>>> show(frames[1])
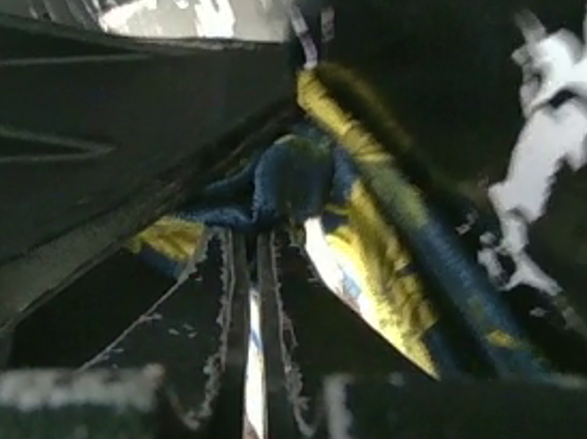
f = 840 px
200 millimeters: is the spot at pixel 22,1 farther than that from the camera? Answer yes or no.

yes

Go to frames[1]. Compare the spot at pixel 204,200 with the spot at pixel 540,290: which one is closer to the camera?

the spot at pixel 540,290

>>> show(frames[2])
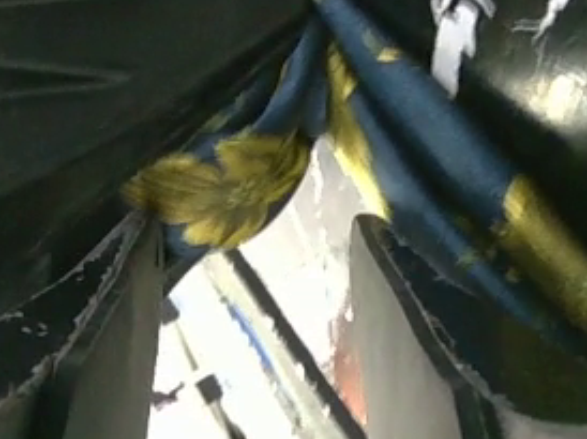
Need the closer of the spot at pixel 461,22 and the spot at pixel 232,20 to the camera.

the spot at pixel 461,22

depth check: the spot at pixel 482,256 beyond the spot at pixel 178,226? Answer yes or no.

no

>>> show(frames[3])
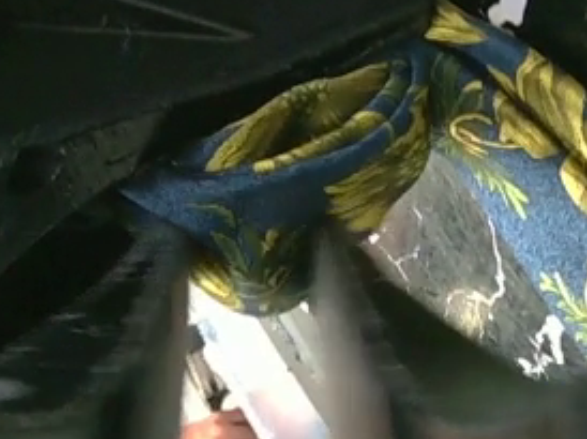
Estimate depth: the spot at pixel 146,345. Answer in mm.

88 millimeters

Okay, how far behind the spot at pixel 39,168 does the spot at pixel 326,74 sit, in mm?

21 millimeters

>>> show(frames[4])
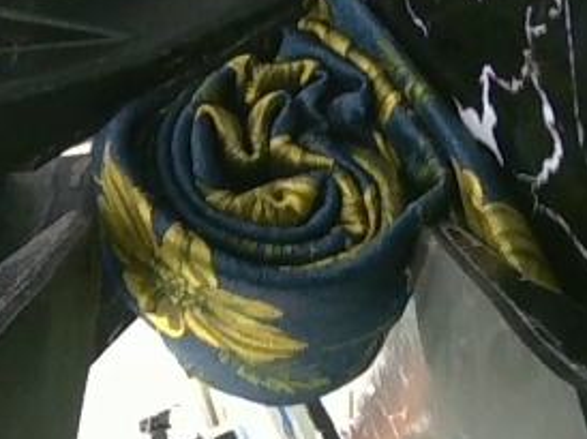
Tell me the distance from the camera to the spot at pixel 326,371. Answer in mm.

155 millimeters

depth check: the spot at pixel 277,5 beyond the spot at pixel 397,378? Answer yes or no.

no

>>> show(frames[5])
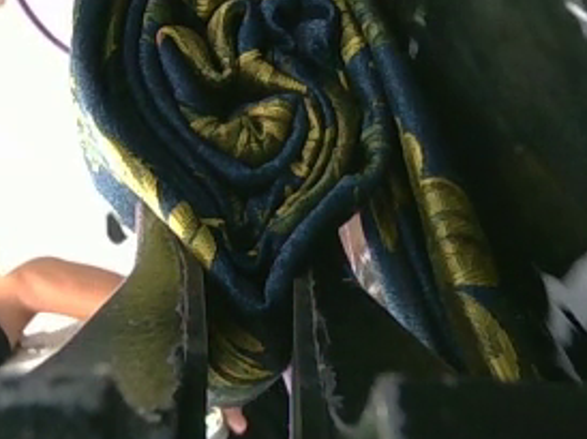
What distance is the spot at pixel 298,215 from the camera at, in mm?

118 millimeters

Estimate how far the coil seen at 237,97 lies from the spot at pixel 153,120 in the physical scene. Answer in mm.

14 millimeters

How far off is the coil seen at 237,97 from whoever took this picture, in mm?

129 millimeters

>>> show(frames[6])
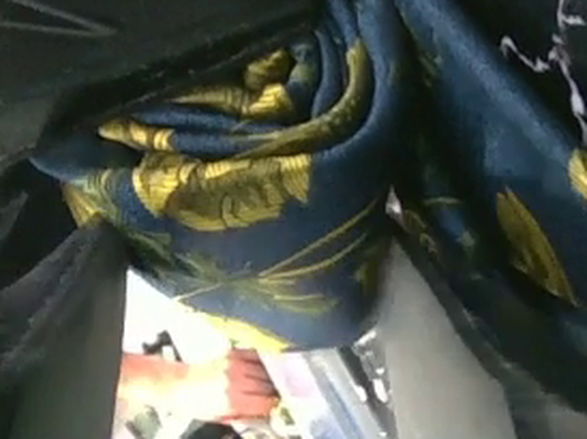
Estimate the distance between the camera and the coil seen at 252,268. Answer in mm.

128 millimeters

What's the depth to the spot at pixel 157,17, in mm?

132 millimeters

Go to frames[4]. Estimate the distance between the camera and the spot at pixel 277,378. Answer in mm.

155 millimeters

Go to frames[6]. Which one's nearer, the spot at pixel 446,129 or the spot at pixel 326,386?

the spot at pixel 446,129

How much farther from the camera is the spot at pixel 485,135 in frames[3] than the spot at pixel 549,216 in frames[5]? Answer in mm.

54 millimeters

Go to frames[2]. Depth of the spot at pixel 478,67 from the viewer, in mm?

113 millimeters

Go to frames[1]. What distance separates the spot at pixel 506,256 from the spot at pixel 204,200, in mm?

53 millimeters

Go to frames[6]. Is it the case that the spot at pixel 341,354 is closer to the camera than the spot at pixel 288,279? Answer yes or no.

no

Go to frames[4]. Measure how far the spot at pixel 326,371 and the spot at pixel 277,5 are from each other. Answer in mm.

69 millimeters

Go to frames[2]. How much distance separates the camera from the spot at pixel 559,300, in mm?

116 millimeters

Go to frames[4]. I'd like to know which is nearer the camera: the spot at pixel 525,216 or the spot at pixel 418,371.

the spot at pixel 525,216

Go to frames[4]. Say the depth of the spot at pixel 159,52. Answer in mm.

147 millimeters

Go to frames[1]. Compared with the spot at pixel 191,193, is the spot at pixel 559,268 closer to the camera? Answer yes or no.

yes

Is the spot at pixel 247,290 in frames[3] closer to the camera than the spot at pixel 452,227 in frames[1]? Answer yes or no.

no

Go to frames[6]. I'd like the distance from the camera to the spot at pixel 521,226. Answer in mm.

117 millimeters

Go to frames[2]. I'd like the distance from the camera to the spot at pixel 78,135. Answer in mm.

129 millimeters

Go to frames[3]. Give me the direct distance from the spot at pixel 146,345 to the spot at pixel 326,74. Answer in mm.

70 millimeters

